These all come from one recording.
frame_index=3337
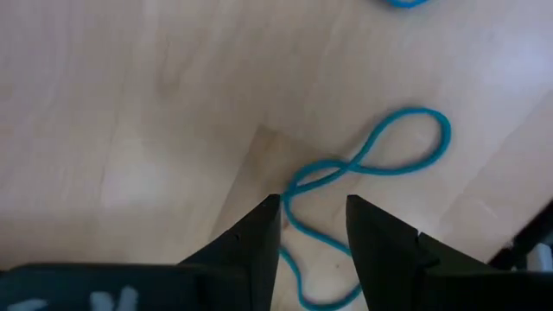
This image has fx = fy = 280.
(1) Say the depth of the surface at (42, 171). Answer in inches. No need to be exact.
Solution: 4 inches
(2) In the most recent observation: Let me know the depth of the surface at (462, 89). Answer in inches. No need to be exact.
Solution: 4 inches
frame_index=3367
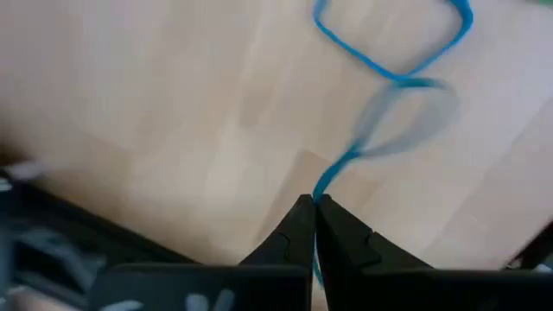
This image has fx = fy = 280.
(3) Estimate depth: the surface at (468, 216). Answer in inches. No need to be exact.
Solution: 6 inches
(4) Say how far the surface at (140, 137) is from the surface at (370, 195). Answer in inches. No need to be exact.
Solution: 6 inches
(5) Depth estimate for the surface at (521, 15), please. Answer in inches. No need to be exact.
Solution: 5 inches
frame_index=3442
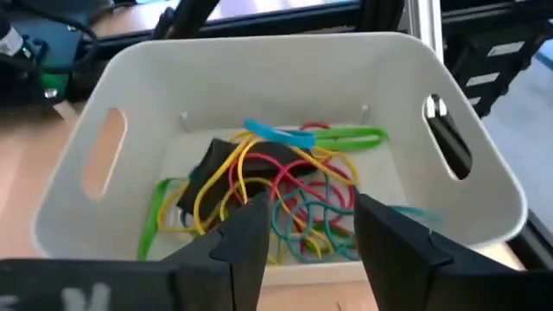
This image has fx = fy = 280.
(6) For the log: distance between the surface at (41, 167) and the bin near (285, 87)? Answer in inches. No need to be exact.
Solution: 8 inches
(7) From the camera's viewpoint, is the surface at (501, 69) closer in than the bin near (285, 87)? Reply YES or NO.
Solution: NO
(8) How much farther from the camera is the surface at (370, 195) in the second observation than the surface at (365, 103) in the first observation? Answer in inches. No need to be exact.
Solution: 2 inches
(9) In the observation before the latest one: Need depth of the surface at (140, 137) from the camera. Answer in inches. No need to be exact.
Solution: 7 inches
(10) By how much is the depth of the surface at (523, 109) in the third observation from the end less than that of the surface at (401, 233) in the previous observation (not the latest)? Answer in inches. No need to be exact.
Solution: 2 inches
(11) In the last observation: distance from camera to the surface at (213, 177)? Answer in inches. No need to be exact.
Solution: 6 inches
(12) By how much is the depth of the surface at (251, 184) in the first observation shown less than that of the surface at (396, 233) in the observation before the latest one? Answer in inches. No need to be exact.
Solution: 2 inches
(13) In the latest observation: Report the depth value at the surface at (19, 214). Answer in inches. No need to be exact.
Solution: 8 inches
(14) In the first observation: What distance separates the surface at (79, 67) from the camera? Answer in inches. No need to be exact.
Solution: 4 inches
